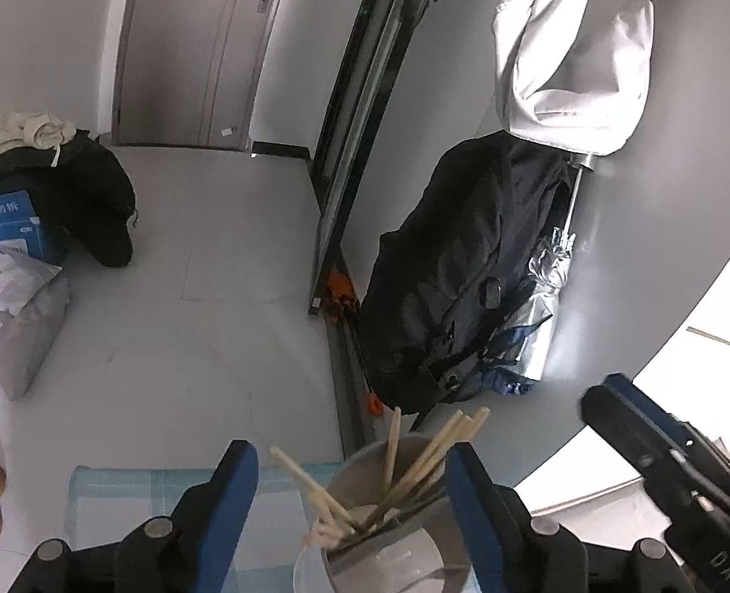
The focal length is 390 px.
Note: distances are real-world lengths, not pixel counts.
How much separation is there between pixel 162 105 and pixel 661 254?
2.431m

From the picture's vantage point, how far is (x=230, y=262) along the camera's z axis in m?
1.315

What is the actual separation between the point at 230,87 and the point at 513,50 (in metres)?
2.108

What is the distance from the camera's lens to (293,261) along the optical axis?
1421 millimetres

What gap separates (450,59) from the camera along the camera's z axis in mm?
750

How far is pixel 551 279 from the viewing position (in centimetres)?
45.5

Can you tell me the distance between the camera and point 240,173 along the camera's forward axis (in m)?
1.949

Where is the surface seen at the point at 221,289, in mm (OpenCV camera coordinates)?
(-454, -30, 1186)

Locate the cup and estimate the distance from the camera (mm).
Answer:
(383,583), 216 mm

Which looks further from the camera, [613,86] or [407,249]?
[407,249]

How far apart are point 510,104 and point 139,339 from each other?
3.273 feet

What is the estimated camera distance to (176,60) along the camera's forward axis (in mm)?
1754

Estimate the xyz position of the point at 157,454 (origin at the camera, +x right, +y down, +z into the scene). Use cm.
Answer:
(-45.0, 32.7, 70.7)

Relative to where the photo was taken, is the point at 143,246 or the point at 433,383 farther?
the point at 143,246

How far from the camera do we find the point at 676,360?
370 mm

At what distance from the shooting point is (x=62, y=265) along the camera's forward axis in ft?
3.317

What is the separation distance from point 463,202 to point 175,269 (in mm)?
1032

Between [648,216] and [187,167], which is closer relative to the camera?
[648,216]
